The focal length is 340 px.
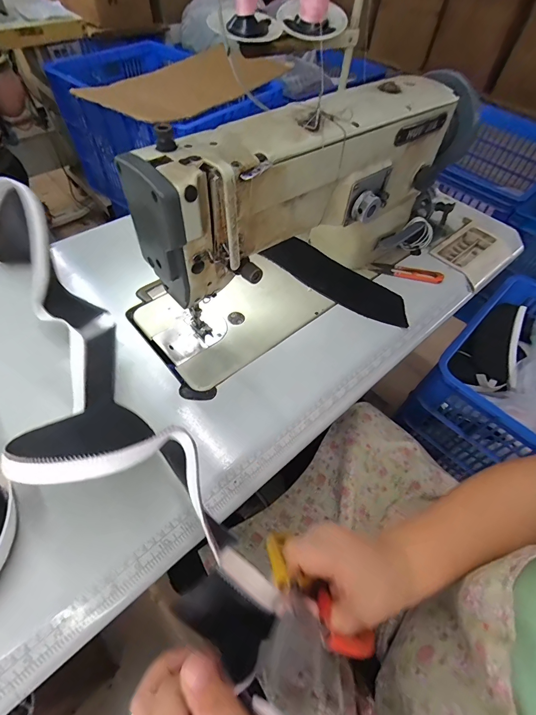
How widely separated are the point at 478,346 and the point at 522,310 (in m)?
0.13

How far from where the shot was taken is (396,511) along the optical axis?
499mm

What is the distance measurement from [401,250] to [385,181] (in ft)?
0.62

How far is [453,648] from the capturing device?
11.15 inches

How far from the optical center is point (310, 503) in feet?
1.87

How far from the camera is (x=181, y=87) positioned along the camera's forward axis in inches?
37.68

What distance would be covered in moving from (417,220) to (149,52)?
1357 millimetres

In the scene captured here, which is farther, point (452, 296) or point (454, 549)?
point (452, 296)

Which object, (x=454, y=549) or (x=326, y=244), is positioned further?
(x=326, y=244)

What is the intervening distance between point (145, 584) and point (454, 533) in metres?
0.29

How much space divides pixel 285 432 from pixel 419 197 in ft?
1.59

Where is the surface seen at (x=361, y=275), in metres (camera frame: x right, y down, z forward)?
(0.157, -0.139, 0.574)

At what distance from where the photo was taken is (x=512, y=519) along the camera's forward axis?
29.3 cm

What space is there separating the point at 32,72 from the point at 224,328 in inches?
68.65

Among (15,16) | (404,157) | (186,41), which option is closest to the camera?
(404,157)

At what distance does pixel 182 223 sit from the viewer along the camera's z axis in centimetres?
29.2

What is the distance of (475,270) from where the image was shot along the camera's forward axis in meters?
0.60

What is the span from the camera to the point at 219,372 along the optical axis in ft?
1.44

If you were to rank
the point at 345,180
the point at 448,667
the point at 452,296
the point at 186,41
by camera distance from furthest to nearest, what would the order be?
the point at 186,41 → the point at 452,296 → the point at 345,180 → the point at 448,667

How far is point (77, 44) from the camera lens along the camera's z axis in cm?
120.3

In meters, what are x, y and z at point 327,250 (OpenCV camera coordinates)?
(0.103, -0.184, 0.588)

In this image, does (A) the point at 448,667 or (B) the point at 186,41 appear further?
(B) the point at 186,41

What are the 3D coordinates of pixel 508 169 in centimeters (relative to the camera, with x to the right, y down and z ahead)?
(133.5, -104.0, 188.7)
